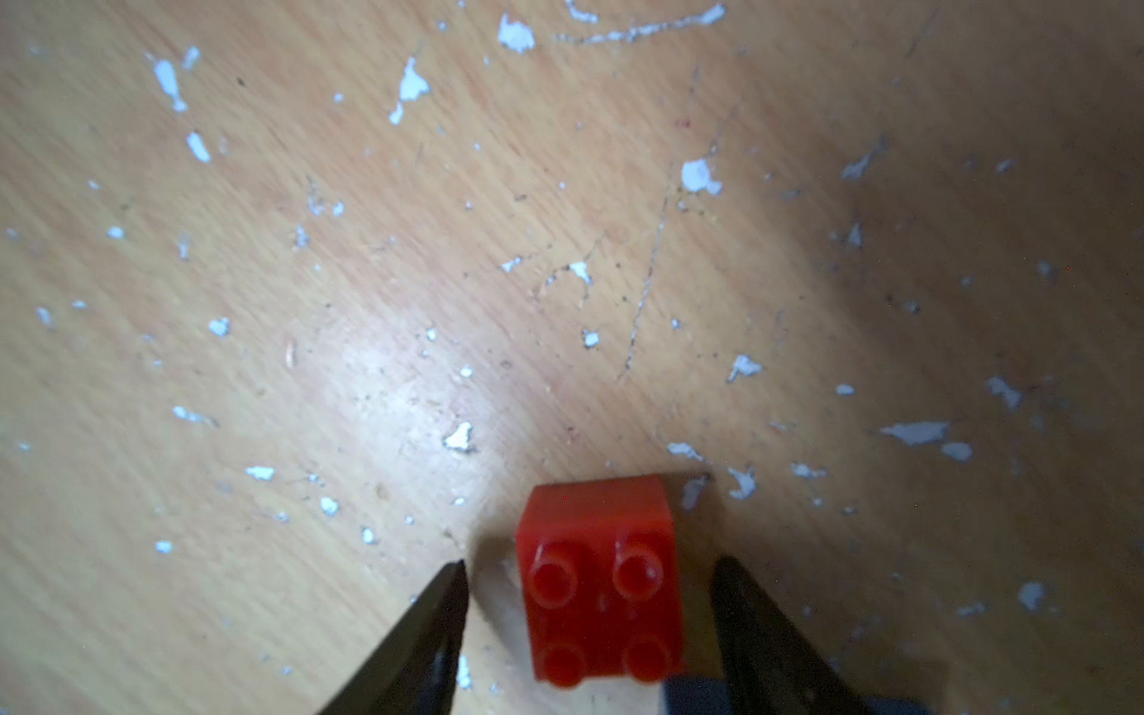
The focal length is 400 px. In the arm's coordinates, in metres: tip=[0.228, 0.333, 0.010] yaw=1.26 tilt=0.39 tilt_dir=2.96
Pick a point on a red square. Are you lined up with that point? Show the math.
Red square: at (597, 529)
Spot straight below the gripper: (581, 582)
Error right in the picture ≈ 0.003 m
Error up in the picture ≈ 0.019 m
Picture right, in the arm's axes = (cos(yaw), sin(yaw)) = (cos(1.26), sin(1.26)) = (0.306, 0.952)
Picture up, in the arm's axes = (-sin(yaw), cos(yaw)) = (-0.952, 0.306)
Move = error right × picture right + error up × picture up = 0.003 × (0.306, 0.952) + 0.019 × (-0.952, 0.306) = (-0.017, 0.009) m
New position = tip + move = (0.228, 0.333) + (-0.017, 0.009) = (0.211, 0.342) m
Distance to move = √((-0.017)² + 0.009²) = 0.019 m
Lined up (within 0.02 m)? 0.019 < 0.02, so yes
